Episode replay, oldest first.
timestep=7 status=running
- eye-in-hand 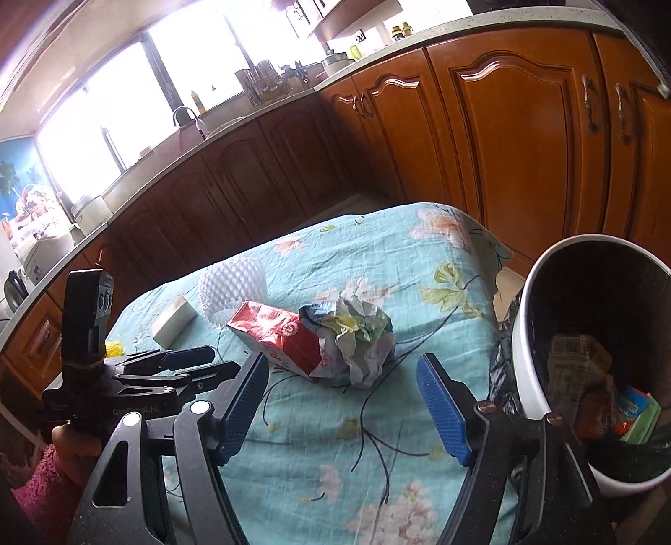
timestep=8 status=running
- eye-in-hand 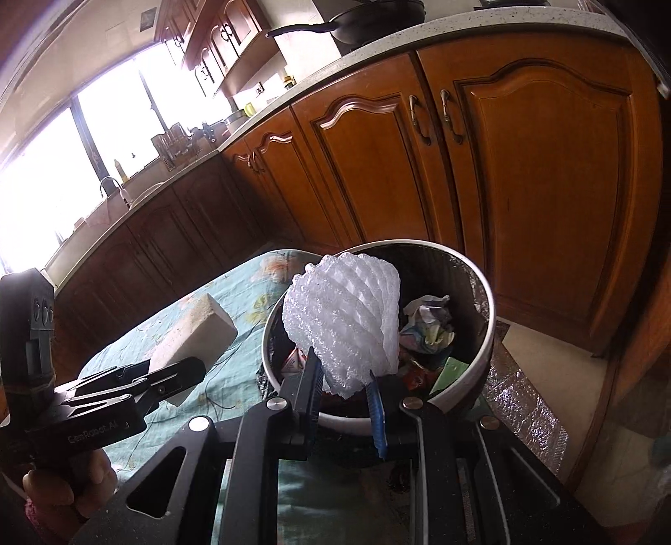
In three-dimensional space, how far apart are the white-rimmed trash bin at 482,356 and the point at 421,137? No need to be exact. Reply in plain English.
roughly 478 millimeters
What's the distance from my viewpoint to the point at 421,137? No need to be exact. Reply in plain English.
The point at 421,137 sits about 452 millimeters away.
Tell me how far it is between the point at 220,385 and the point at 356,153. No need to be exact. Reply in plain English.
Around 622 millimeters, point to point.
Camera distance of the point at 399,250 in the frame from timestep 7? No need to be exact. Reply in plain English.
Somewhere near 265 millimeters.
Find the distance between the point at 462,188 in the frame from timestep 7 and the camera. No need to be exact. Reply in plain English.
707 millimeters from the camera.
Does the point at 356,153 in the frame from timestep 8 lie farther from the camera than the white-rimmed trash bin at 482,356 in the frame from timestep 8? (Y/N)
Y
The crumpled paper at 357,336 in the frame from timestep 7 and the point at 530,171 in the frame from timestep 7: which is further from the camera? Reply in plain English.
It would be the point at 530,171 in the frame from timestep 7.
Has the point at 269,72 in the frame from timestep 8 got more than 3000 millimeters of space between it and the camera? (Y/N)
N
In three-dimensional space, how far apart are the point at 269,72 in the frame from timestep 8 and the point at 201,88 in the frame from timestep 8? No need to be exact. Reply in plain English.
Just about 675 millimeters.
